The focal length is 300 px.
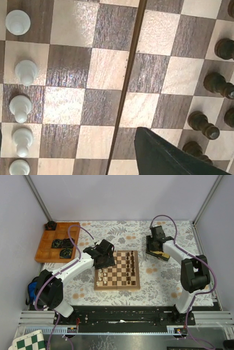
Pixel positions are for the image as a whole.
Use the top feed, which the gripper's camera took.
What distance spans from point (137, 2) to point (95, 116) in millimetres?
89

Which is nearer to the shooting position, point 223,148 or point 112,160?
point 112,160

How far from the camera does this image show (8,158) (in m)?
0.22

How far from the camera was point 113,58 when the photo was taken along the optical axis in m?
0.22

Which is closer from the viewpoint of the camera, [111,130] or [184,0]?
[184,0]

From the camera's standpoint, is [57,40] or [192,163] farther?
[57,40]

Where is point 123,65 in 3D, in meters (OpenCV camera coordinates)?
(0.004, -0.016, 0.222)

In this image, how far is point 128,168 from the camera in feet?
0.85

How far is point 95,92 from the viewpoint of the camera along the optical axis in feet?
0.73

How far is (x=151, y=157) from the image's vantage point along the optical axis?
12.1 centimetres

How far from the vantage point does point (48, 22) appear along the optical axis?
0.20m

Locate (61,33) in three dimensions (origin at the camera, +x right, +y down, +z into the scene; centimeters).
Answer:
(-3.8, -3.6, 20.1)

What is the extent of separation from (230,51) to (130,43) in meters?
0.07

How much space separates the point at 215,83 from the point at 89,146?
0.359 ft

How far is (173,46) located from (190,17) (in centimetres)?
2.3

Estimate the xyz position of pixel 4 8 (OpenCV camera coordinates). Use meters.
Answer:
(-0.071, -0.051, 0.183)

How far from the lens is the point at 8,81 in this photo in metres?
0.20

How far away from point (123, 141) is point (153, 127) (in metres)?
0.03

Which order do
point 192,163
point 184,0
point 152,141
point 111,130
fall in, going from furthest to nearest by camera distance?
1. point 111,130
2. point 184,0
3. point 152,141
4. point 192,163

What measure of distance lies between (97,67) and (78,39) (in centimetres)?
2.5

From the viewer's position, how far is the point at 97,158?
24.6 cm

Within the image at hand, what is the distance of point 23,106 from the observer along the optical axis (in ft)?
0.66

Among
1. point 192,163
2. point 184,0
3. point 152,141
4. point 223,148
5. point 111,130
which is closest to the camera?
point 192,163
